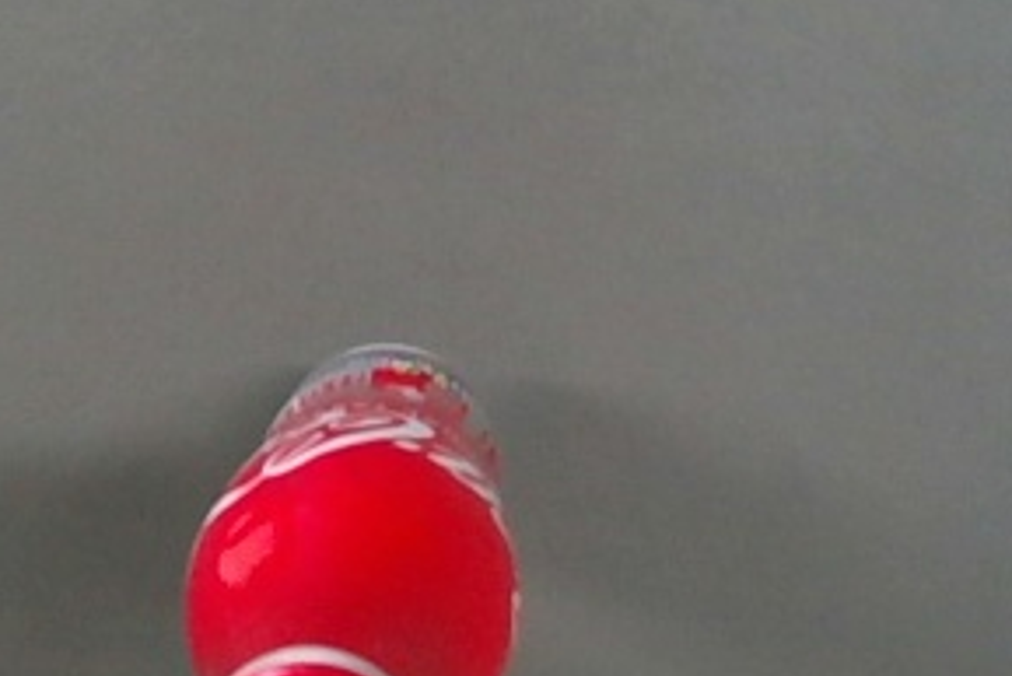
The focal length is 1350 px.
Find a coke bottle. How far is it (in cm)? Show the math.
Position in the image: (348, 562)
Opposite edges: (189, 642), (499, 673)
Size in the image = sqrt((499 - 189)^2 + (673 - 642)^2) = 312 px
Actual size ≈ 4.7 cm
Depth = focal length * actual size / size in the image = 1350 * 4.7 / 312 = 20.3 cm
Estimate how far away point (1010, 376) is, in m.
0.358
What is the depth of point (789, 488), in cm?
36.6
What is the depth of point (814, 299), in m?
0.358
